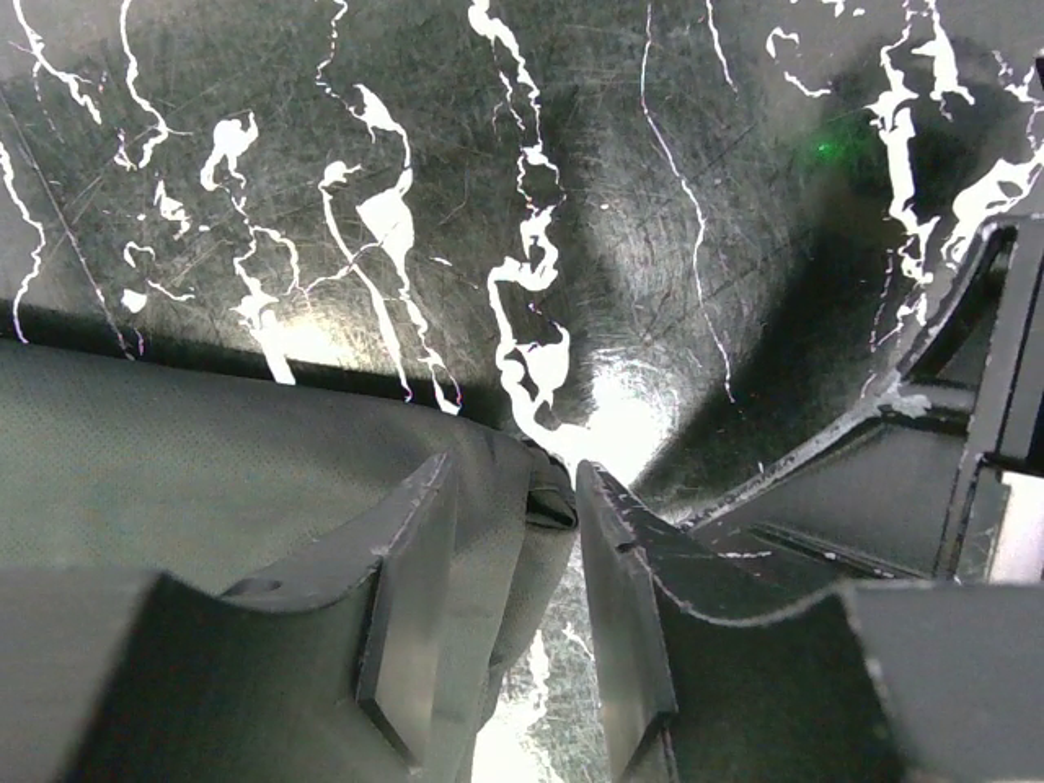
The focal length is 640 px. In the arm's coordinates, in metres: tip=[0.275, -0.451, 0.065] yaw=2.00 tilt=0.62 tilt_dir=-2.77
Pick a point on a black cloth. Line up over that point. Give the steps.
Black cloth: pixel (196, 473)
Going straight down, the gripper lands at: (511, 420)
Offset right in the image ≈ -0.090 m
Offset up in the image ≈ -0.011 m
Image right, in the arm's axes = (cos(yaw), sin(yaw)) = (cos(2.00), sin(2.00)) = (-0.416, 0.909)
Image up, in the arm's axes = (-sin(yaw), cos(yaw)) = (-0.909, -0.416)
Move = offset right · image right + offset up · image up = -0.090 · (-0.416, 0.909) + (-0.011) · (-0.909, -0.416) = (0.047, -0.077) m
Target = tip + move = (0.275, -0.451) + (0.047, -0.077) = (0.322, -0.528) m
Distance to move = √(0.047² + (-0.077)²) = 0.090 m
Lined up already (within 0.02 m)? 0.090 ≥ 0.02, so no
